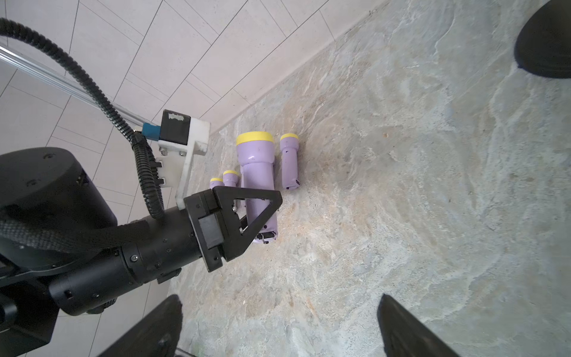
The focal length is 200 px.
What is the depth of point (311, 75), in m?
0.534
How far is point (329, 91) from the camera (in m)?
0.478
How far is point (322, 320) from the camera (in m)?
0.342
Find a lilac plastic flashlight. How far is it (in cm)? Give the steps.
Pixel: (288, 140)
Edge pixels: (289, 133), (290, 189)
Size in pixels = sqrt((290 - 289)**2 + (189 - 133)**2) = 56 px
Physical size ~ 12.2 cm
Depth = focal length * physical size / size in pixels = 200 * 12.2 / 56 = 43.6 cm
